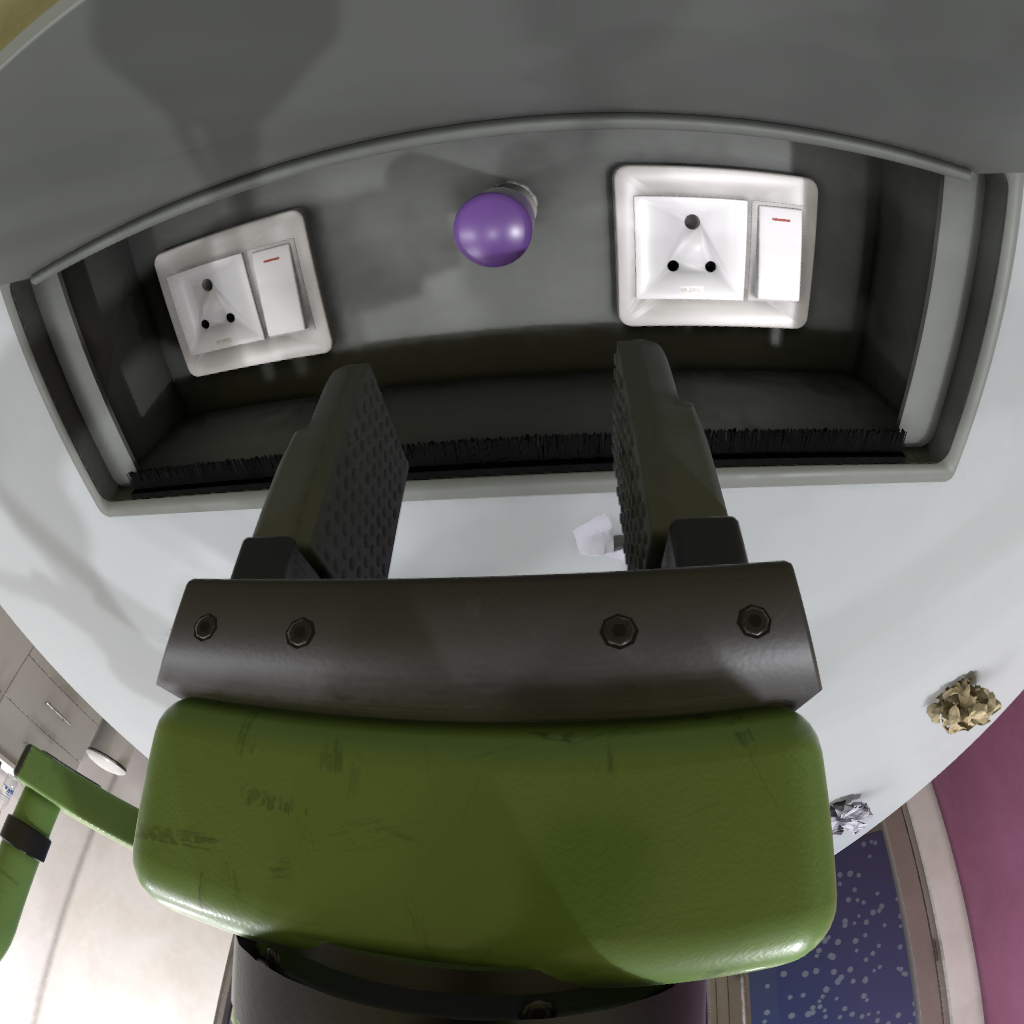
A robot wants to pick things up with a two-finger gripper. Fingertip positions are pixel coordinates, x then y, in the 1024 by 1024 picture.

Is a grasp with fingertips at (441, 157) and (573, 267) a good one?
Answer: Yes

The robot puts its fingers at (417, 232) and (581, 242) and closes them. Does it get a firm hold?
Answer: Yes

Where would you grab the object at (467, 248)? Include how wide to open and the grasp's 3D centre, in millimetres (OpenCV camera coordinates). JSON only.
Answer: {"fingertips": [[446, 185], [551, 258]], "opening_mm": 47, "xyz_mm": [-4, -105, 168]}

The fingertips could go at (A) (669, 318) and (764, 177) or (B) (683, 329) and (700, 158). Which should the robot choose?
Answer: B

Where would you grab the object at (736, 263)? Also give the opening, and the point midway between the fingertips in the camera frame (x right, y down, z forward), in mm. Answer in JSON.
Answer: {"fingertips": [[713, 330], [717, 159]], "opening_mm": 90, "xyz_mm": [101, -130, 221]}

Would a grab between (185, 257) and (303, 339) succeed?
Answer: No

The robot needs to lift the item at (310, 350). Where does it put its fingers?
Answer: [[222, 222], [263, 367]]

